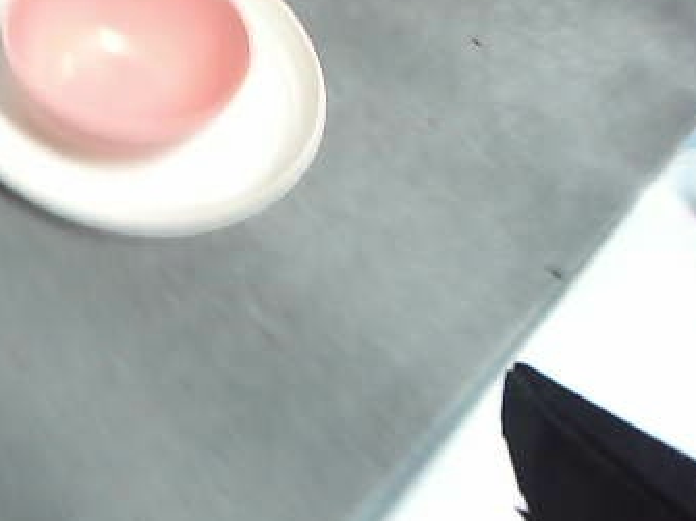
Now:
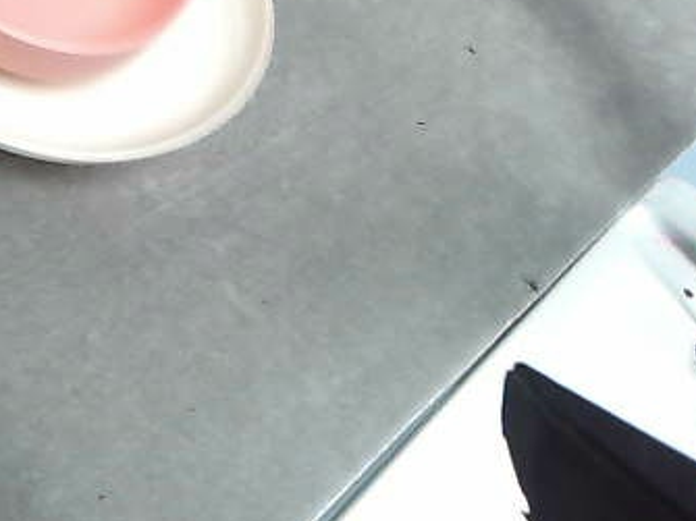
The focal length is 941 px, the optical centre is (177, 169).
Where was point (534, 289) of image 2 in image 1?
[558, 277]
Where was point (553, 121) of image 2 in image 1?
[565, 104]
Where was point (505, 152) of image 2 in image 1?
[519, 141]
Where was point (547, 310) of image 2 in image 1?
[573, 296]
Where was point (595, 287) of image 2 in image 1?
[621, 269]
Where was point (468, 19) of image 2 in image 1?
[470, 10]
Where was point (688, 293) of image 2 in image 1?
out of view
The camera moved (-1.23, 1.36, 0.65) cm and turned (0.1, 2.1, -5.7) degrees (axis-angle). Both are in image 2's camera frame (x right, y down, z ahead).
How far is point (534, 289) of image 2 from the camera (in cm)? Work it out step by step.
In image 1: (558, 277)
Lens distortion: small
Corrected for the turn = (558, 277) rotated by (-0.1, -2.1, 5.7) degrees = (506, 312)
Parallax in x = 506 - 534 = -28 px
Pixels from centre = 506 - 177 = 329 px
Depth = (focal length × move right - pixels from centre × move ahead) / parallax = (941 × (-1.23) - 329 × 0.65) / (-28) = (-1157.43 - 213.85) / (-28) = -1371.28 / (-28) = 49.0 cm
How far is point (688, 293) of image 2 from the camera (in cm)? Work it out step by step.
In image 1: out of view, so can't triangulate
Estimated depth ≈ 51.8 cm
